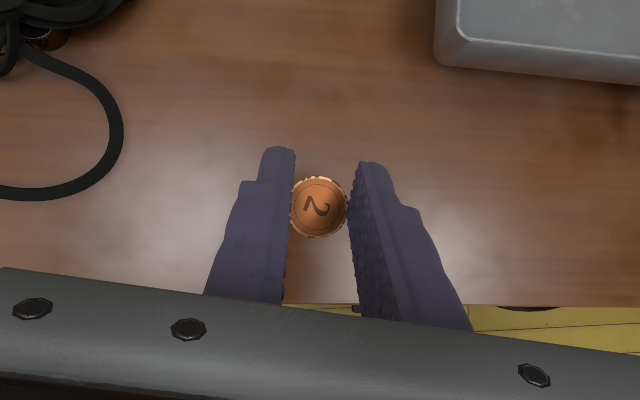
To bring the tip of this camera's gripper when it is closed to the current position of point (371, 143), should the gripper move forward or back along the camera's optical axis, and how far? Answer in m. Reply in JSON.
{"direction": "forward", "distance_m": 0.077}

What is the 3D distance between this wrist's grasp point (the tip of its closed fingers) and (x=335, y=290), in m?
0.090

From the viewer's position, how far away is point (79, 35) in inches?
9.89

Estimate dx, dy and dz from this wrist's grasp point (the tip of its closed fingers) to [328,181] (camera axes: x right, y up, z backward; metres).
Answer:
(0.003, 0.001, -0.003)

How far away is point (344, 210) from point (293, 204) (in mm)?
20

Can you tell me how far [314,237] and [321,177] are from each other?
2.3cm

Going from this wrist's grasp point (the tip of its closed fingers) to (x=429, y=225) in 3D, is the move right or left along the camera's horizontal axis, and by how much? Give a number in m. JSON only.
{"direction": "right", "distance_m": 0.059}

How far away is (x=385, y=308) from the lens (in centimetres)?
10.8

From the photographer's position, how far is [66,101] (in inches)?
9.81

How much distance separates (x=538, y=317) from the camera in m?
1.054

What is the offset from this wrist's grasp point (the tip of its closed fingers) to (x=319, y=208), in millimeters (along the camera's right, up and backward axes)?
(-1, -9, -3)

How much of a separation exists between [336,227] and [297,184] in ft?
0.074

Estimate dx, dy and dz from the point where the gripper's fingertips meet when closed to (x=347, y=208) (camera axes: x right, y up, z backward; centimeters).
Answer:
(1.0, -0.9, -0.4)

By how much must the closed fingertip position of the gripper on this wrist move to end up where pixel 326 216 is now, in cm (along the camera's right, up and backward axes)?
(0.2, -1.3, -0.3)

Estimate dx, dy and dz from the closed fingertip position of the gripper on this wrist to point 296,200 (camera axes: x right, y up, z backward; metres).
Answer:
(-0.010, -0.006, -0.002)

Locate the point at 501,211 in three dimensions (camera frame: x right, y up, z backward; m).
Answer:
(0.100, -0.006, -0.268)

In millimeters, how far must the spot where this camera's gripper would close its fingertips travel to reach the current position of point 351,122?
86

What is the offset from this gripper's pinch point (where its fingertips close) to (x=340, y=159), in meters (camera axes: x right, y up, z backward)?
(0.010, 0.016, -0.075)

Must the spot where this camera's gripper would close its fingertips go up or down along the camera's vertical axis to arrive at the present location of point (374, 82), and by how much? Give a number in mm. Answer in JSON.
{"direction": "up", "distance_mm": 58}

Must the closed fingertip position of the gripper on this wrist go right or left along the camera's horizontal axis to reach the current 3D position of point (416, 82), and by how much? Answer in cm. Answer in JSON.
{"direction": "right", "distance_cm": 5.2}
